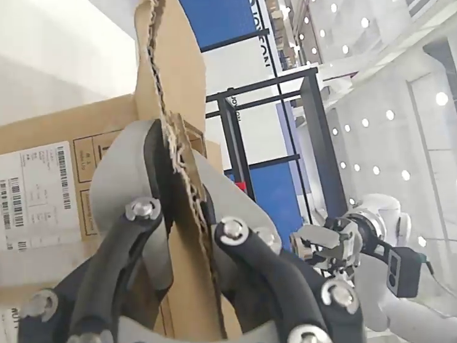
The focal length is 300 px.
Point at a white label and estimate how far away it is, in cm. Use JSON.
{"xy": [21, 195], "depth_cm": 20.4}
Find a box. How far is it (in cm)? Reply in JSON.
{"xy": [29, 172], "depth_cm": 20.0}
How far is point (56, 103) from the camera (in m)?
0.39
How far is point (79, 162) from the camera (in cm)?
18.3
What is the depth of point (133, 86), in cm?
66.4
